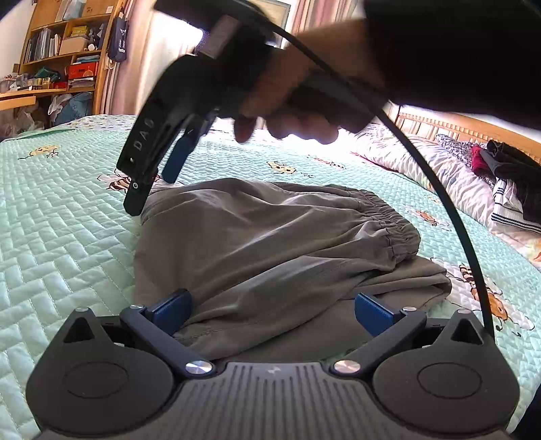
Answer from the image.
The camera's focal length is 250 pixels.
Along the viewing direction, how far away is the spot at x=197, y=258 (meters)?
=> Approximately 0.154m.
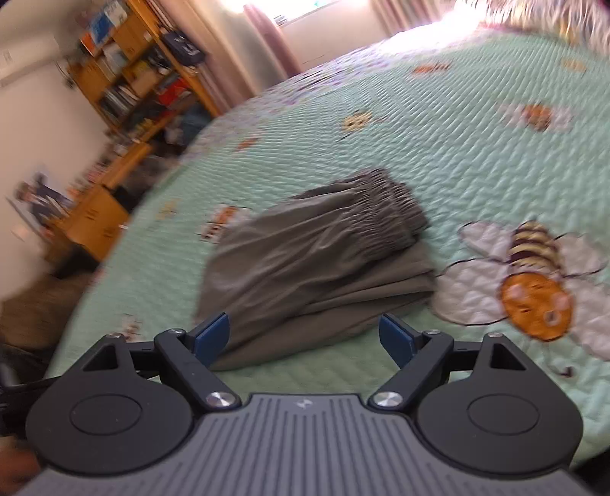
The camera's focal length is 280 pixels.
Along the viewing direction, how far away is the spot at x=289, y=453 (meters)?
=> Approximately 0.042m.
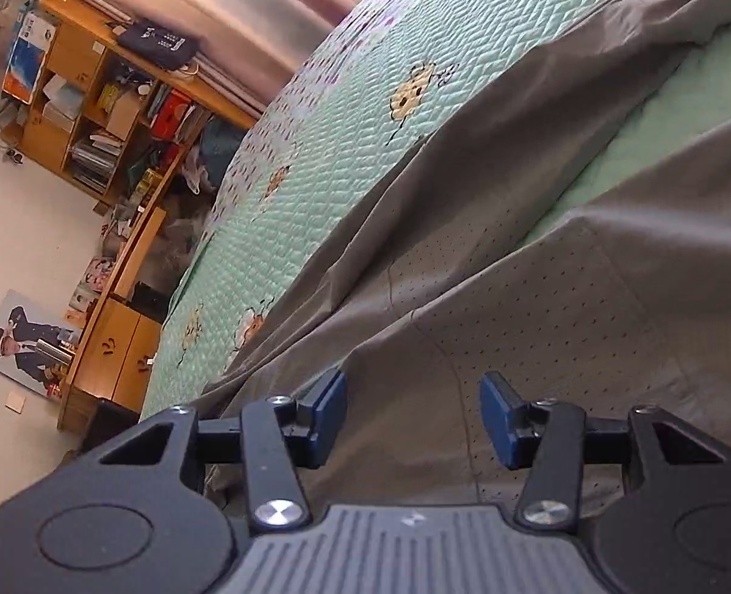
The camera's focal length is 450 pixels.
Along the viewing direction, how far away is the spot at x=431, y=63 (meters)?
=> Approximately 0.454m.
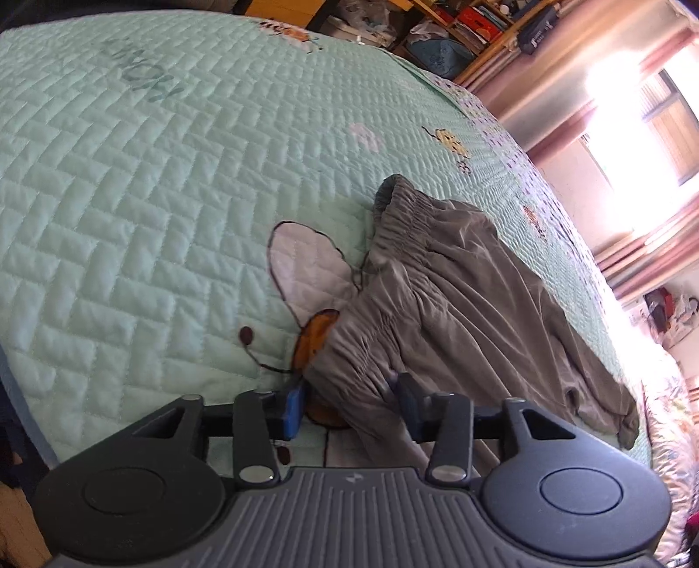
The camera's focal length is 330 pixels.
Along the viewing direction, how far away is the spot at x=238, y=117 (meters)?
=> Approximately 0.199m.
